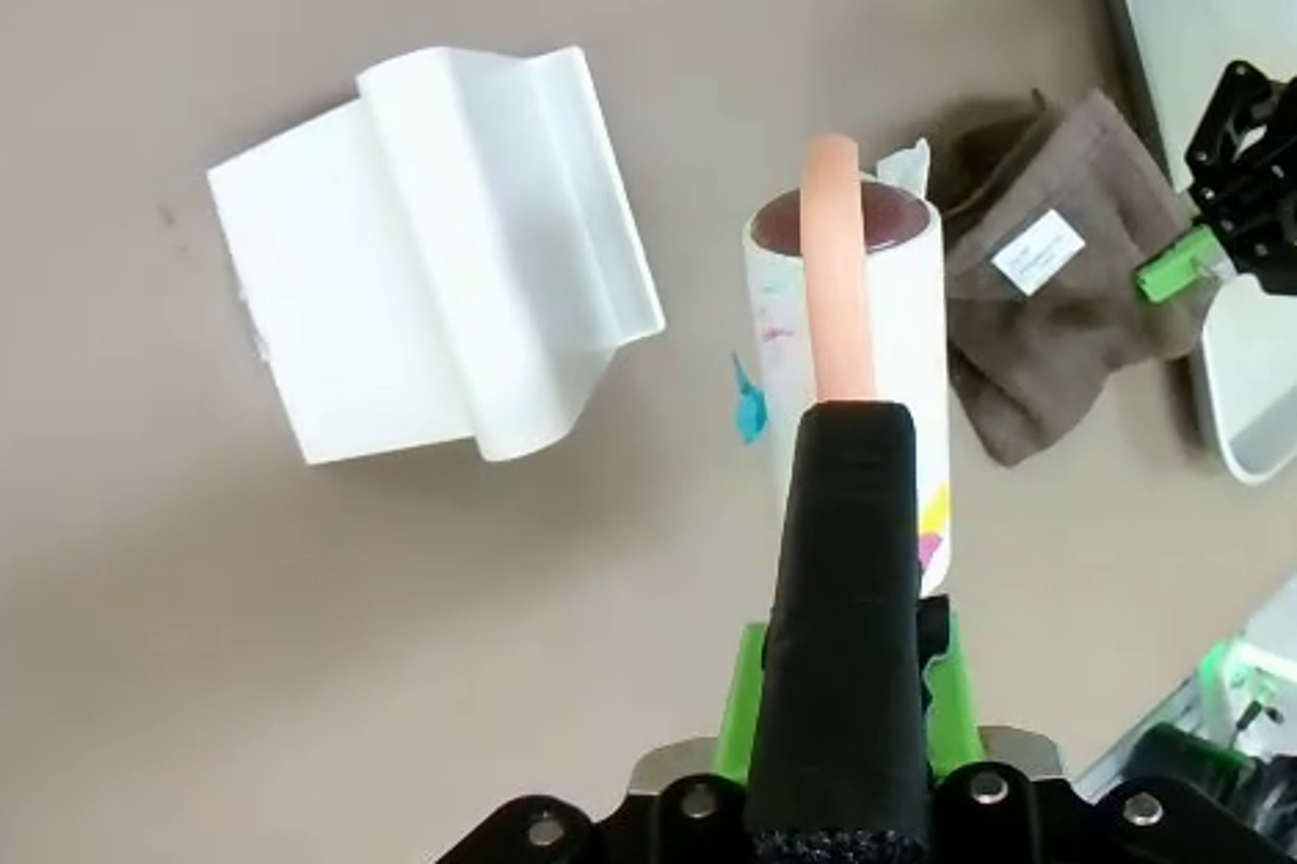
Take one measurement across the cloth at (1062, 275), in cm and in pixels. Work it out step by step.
Real size ≈ 14.0 cm
Edge pixels: (1007, 109), (1100, 390)
Size in pixels = √((1100 - 1007)² + (390 - 109)²) = 296 px
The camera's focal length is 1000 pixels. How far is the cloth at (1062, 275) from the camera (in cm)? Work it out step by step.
Distance = focal length × real size / size in pixels = 1000 × 14.0 / 296 = 47.3 cm
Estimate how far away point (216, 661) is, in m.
0.298
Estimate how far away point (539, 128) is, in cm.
31.9
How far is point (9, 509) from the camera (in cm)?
26.0
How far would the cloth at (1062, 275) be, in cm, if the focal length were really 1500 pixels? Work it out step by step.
Distance = focal length × real size / size in pixels = 1500 × 14.0 / 296 = 70.9 cm
